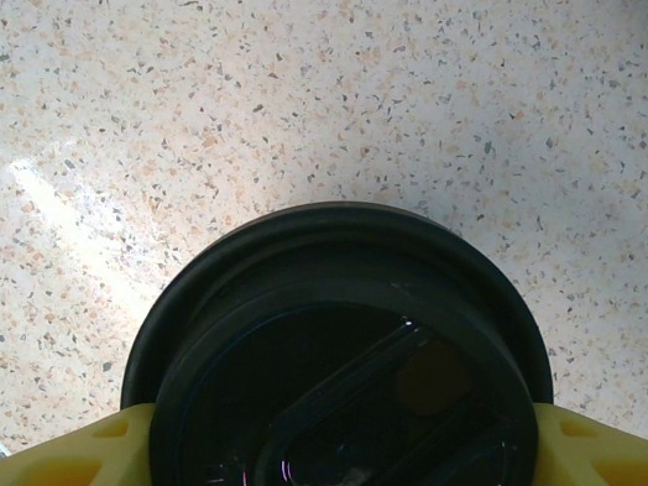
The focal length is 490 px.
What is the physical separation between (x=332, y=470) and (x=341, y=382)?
0.71 inches

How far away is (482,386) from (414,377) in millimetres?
12

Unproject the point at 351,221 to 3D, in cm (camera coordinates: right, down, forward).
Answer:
(0.5, -0.4, 9.1)

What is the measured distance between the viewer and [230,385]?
0.082 metres

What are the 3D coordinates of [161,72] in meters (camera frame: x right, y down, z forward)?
(-0.066, -0.069, 0.199)

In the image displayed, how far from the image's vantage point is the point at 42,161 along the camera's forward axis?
8.05 inches

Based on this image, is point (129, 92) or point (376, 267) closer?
point (376, 267)

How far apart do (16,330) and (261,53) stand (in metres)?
0.161

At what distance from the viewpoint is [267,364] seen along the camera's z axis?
82 millimetres

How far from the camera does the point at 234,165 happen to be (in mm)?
204

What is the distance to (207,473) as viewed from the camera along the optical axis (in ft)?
0.273

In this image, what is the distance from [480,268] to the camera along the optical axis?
0.303ft

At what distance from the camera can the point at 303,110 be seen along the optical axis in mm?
201

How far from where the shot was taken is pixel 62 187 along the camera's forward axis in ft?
0.675

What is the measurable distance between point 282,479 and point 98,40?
18.6 centimetres

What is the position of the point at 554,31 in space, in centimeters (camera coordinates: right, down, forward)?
(9.4, -8.6, 19.6)

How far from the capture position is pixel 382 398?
0.084 m

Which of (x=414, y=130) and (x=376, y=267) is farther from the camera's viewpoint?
(x=414, y=130)

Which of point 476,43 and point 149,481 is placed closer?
point 149,481

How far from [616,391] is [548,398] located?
0.158 m

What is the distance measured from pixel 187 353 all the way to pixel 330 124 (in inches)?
5.57
